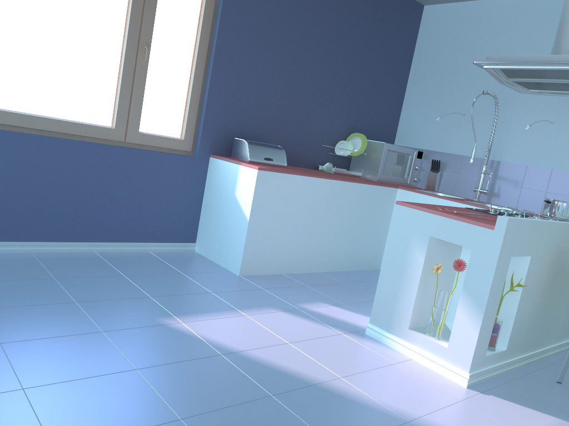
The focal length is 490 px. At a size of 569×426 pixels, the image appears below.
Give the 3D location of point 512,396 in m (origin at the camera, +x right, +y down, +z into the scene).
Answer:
(1.04, 0.84, 2.25)

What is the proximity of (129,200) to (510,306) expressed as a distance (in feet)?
7.96

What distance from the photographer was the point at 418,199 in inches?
161

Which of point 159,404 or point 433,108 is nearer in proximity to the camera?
point 159,404

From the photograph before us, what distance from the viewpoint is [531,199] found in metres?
3.98

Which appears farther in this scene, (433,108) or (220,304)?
(433,108)

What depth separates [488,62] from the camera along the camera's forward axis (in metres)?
2.80

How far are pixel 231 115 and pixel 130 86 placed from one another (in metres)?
0.78

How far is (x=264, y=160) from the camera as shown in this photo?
361 cm

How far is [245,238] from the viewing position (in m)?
3.30

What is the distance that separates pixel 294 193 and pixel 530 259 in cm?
161

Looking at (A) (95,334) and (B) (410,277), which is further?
(B) (410,277)

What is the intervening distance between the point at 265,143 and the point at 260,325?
5.30 feet

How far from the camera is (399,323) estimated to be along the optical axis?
256cm

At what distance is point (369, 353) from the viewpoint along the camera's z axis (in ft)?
8.03

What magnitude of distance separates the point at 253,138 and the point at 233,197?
26.6 inches

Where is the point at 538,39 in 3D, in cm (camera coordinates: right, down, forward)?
(207, -142, 401)

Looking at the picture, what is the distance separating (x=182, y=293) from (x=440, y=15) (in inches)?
144

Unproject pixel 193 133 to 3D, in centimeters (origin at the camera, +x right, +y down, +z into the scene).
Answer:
(-67, -58, 359)

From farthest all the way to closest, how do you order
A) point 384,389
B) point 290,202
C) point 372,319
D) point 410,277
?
point 290,202 > point 372,319 > point 410,277 > point 384,389

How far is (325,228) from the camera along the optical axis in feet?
12.4

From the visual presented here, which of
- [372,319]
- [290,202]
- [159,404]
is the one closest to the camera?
[159,404]

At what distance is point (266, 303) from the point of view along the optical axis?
9.51 feet
